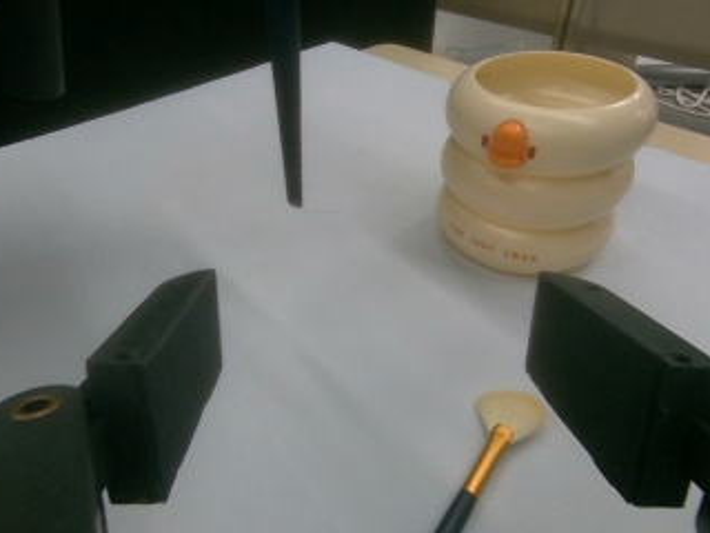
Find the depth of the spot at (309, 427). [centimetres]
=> 21.6 centimetres
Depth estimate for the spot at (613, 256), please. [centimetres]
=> 29.7 centimetres
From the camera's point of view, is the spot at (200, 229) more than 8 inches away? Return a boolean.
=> True
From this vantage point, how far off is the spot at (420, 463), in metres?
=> 0.203 metres
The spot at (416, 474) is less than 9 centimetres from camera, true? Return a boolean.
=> False
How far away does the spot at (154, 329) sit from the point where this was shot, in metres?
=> 0.074 metres
